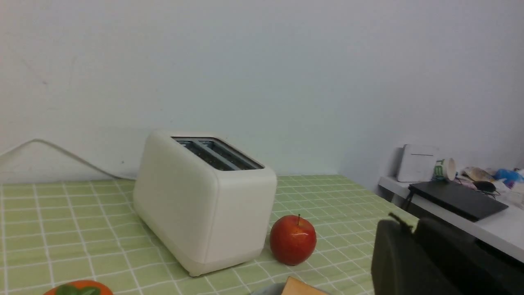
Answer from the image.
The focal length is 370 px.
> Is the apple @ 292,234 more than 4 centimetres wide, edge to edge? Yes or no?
yes
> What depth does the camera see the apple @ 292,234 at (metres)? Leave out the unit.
0.604
